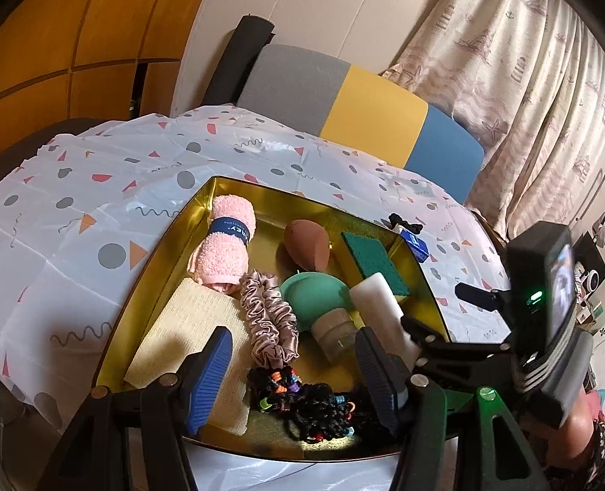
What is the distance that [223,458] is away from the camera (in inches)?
4.49

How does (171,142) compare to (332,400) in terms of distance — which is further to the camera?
(171,142)

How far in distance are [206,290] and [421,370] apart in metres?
0.176

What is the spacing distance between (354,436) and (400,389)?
13.7 centimetres

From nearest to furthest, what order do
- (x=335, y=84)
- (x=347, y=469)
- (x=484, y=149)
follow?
(x=347, y=469) < (x=335, y=84) < (x=484, y=149)

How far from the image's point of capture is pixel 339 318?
0.648 ft

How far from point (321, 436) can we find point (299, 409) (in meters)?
0.027

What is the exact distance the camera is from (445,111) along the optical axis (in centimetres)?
93.1

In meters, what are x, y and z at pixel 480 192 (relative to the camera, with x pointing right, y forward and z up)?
(1.001, 1.123, 0.314)

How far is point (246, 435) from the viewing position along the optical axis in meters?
0.132

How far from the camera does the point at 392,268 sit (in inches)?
11.97

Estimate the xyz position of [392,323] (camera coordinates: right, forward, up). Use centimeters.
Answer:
(7.9, 20.1, -6.7)

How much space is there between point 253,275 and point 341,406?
121 millimetres

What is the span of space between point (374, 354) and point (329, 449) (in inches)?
4.84

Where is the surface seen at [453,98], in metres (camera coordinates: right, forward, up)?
(0.713, 0.874, 0.706)

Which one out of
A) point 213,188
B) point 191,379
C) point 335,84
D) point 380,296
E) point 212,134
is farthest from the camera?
point 335,84

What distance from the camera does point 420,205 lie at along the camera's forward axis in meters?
0.718

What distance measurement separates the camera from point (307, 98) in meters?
0.893

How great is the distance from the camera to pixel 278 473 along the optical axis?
117 mm

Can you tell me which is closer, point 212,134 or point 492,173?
point 212,134

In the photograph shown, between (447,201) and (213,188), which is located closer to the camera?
(213,188)

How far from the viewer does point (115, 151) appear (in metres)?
0.338

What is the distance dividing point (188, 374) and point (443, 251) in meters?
0.598
